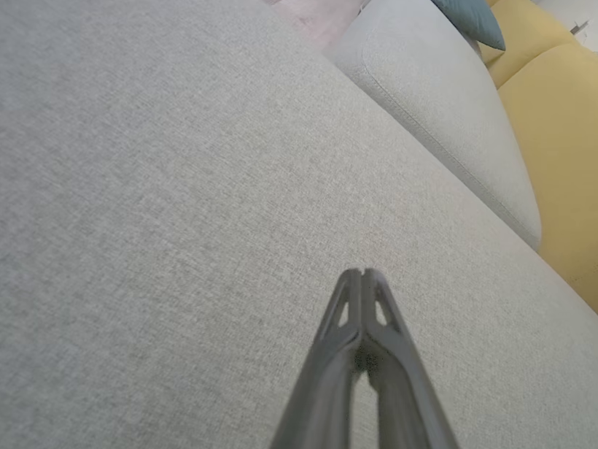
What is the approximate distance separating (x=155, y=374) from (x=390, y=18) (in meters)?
0.884

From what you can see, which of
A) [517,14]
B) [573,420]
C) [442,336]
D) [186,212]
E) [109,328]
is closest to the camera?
[109,328]

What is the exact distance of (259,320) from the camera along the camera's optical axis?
0.568 feet

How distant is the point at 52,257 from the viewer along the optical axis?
0.481 ft

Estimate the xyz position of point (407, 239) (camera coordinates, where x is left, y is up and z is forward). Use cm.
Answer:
(-8.4, -1.2, 26.9)

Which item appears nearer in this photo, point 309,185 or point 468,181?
point 309,185

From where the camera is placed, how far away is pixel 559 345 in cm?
31.7

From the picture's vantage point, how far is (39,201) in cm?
15.4

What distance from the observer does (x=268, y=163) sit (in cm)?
23.3

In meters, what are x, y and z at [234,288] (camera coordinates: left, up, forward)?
(0.030, -0.031, 0.175)

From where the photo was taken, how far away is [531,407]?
0.241m

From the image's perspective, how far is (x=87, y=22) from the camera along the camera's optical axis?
0.224 m

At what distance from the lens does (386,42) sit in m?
0.668

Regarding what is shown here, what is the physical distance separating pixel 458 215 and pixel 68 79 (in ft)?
1.055

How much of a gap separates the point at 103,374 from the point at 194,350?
3.2cm

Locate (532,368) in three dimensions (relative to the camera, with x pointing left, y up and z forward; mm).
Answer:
(-199, -123, 268)

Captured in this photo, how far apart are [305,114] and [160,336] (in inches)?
8.00

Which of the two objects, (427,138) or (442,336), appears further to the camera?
(427,138)

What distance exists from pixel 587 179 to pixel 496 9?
192.8cm

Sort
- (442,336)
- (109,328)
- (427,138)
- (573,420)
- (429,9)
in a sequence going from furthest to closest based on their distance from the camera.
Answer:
(429,9) > (427,138) > (573,420) > (442,336) > (109,328)

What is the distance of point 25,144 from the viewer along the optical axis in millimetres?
164

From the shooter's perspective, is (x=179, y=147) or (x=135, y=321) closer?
(x=135, y=321)

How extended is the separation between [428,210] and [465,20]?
4.942 ft
